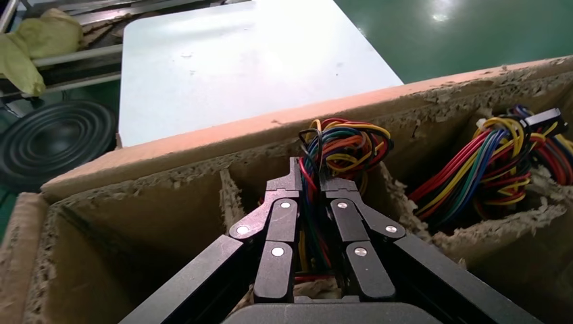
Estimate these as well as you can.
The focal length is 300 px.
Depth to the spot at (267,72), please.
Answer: Around 663 millimeters
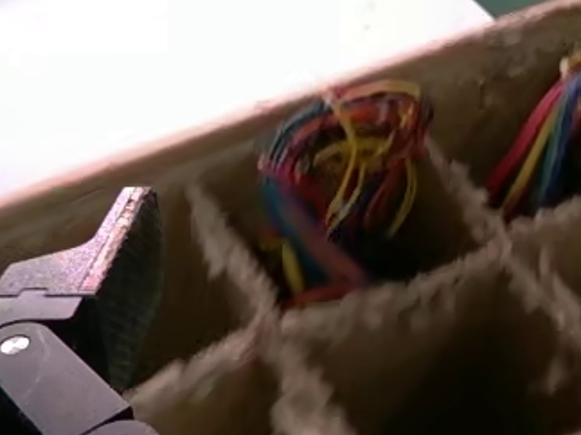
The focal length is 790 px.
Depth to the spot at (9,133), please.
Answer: Around 746 millimeters
